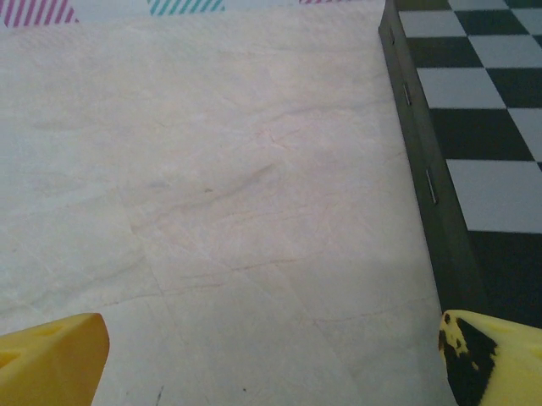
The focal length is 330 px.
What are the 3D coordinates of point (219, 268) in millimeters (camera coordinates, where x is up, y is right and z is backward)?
(-34, -25, -173)

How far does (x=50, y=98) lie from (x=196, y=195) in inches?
7.12

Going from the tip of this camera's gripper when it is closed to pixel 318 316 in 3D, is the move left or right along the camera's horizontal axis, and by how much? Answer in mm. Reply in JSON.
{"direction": "right", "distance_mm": 23}

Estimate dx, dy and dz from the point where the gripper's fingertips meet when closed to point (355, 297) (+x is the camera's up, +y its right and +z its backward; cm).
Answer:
(-1.0, 4.1, -6.7)

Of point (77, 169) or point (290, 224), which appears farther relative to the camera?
point (77, 169)

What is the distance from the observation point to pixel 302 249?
177 mm

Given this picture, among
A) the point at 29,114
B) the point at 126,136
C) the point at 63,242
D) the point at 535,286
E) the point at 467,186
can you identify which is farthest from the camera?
the point at 29,114

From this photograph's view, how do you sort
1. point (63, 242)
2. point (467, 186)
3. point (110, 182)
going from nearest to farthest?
point (467, 186)
point (63, 242)
point (110, 182)

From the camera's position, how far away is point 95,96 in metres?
0.279

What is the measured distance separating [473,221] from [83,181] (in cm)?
22.3

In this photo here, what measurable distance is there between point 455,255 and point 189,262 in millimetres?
127

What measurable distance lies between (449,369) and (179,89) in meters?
0.265

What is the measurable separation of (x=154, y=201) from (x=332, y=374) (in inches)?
5.40

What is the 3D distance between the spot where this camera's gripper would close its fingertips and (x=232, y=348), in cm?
6.6

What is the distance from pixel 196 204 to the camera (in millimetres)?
200

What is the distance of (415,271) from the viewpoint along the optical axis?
16.6 centimetres

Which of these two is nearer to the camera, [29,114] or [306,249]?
[306,249]

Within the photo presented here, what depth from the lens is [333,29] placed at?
326 millimetres

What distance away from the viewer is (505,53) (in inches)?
8.19

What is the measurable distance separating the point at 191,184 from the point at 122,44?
215 millimetres

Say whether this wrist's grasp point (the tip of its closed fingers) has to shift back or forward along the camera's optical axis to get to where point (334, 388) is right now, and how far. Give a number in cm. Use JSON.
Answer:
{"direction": "forward", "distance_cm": 4.4}

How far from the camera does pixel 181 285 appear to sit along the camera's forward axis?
16.9cm

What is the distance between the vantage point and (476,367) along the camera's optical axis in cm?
7.8

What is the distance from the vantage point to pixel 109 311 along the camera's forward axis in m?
0.163

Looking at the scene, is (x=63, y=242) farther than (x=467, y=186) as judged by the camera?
Yes

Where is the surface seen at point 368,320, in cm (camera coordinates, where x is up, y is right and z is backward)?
(-5.4, 4.7, -15.2)

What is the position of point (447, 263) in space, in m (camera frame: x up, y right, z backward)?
(-0.026, 0.080, -0.147)
